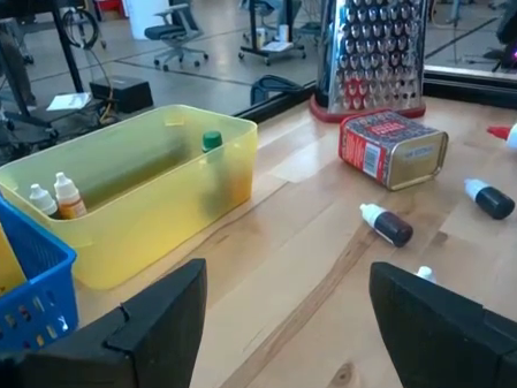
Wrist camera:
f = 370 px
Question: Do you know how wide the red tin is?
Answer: A gripper closing on the red tin needs an opening of about 101 mm.

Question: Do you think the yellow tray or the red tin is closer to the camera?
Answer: Weighing the yellow tray against the red tin for camera distance, the nearer is the yellow tray.

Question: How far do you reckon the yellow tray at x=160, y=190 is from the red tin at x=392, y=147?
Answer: In the real scene, the yellow tray and the red tin are separated by 199 mm, point to point.

